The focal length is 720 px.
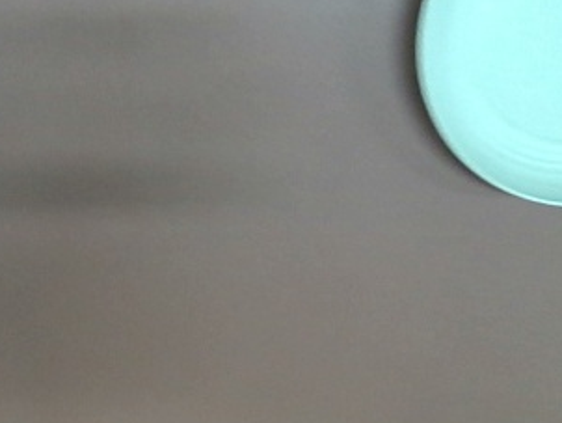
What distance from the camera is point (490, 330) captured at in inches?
22.06

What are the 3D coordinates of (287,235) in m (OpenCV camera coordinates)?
(0.003, 0.017, 0.529)

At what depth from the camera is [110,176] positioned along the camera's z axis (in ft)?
1.670

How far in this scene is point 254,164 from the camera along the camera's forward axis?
0.510m

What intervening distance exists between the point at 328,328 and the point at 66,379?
0.212 metres

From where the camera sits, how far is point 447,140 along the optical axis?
48.8 cm

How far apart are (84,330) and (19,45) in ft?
0.728

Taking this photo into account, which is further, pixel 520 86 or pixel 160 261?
pixel 160 261

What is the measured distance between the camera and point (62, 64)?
1.576ft

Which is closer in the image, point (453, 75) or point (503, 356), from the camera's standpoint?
point (453, 75)

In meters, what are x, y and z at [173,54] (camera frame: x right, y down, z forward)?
(-0.073, -0.106, 0.482)

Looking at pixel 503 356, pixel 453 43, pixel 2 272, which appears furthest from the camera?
pixel 503 356

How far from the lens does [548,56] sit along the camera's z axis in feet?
1.609

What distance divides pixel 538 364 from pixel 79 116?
388 millimetres

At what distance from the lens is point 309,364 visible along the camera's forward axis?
56.5 centimetres

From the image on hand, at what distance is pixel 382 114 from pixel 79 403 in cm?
32.9

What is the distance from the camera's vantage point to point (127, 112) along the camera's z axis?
1.620 feet

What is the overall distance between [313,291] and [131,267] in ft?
0.451

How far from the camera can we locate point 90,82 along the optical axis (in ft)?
1.594

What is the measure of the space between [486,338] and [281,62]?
0.846ft

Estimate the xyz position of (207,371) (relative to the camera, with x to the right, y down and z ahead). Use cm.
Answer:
(-5.9, 12.6, 56.5)

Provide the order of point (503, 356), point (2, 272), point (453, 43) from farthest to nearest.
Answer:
point (503, 356) → point (2, 272) → point (453, 43)
